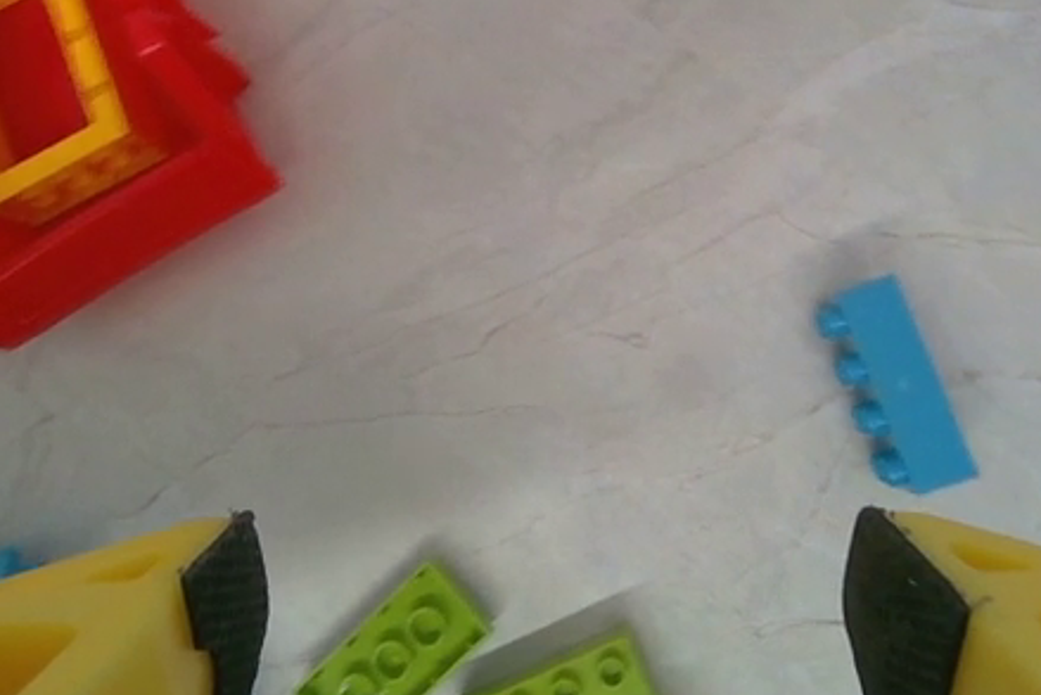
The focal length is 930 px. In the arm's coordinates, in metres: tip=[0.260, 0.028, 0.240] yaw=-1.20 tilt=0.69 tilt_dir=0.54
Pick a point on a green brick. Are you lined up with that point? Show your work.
Green brick: pixel (420, 634)
Going straight down, the gripper lands at: (646, 463)
Gap right in the image ~ -0.077 m
Gap up in the image ~ -0.055 m
Image right, in the arm's axes = (cos(yaw), sin(yaw)) = (cos(-1.20), sin(-1.20)) = (0.362, -0.932)
Image up, in the arm's axes = (-sin(yaw), cos(yaw)) = (0.932, 0.362)
Move = gap right * image right + gap up * image up = -0.077 * (0.362, -0.932) + (-0.055) * (0.932, 0.362) = (-0.079, 0.052) m
New position = tip + move = (0.260, 0.028) + (-0.079, 0.052) = (0.181, 0.080) m
Distance to move = sqrt((-0.079)**2 + 0.052**2) = 0.095 m
Lined up (within 0.02 m)? 0.095 >= 0.02, so no
